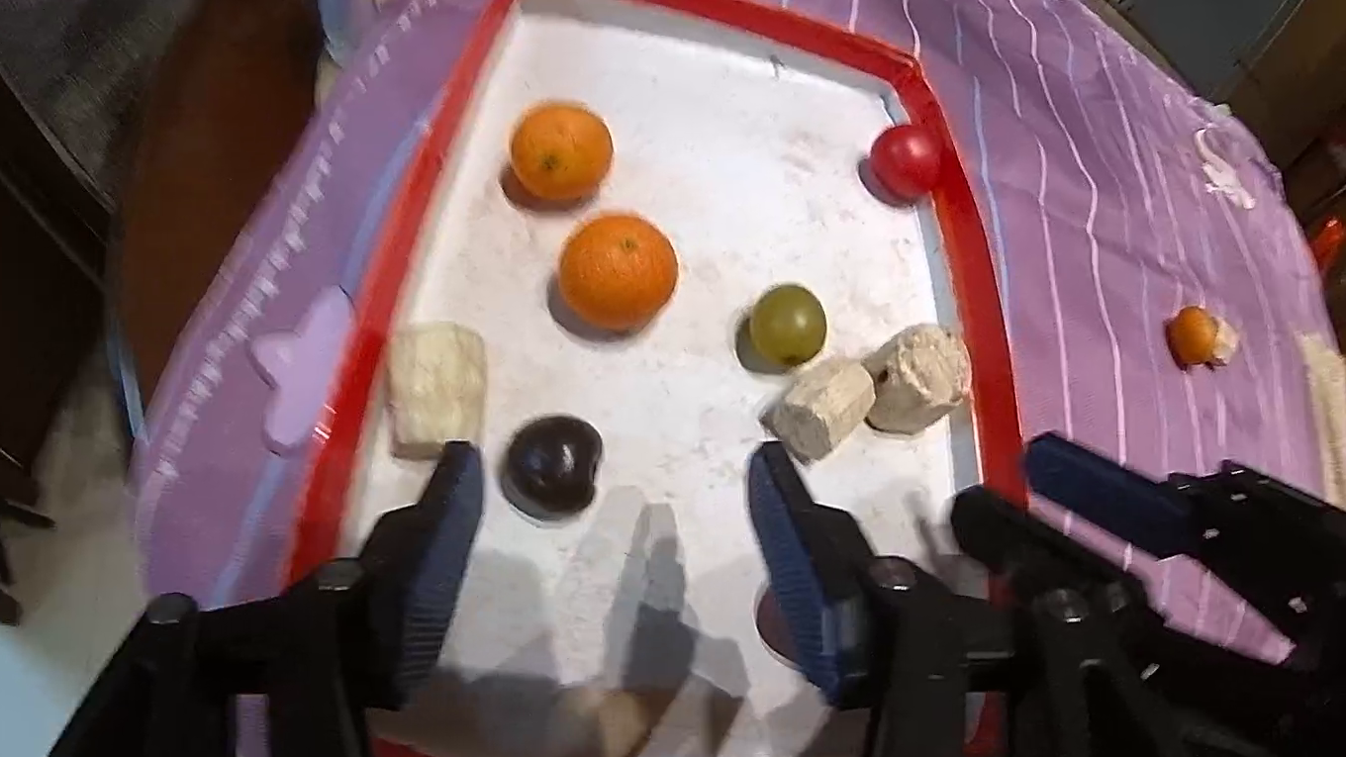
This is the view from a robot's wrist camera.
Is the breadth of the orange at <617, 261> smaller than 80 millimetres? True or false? True.
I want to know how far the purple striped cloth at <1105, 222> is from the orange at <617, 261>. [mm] 315 millimetres.
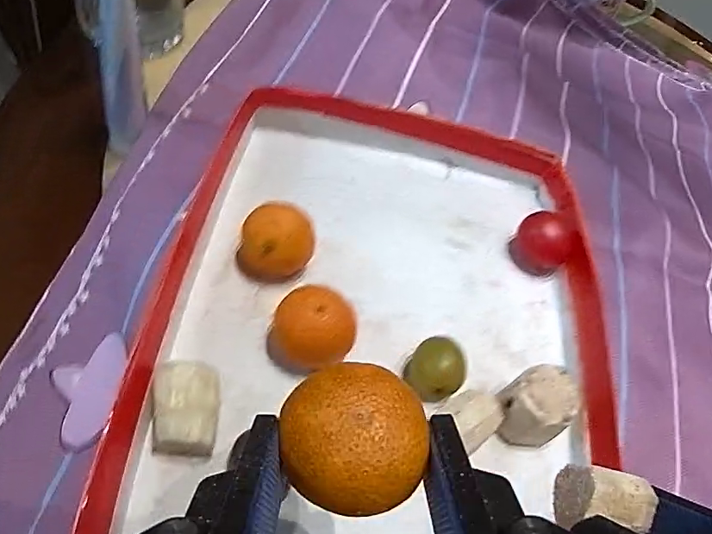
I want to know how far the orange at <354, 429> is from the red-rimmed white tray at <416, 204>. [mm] 219 millimetres.
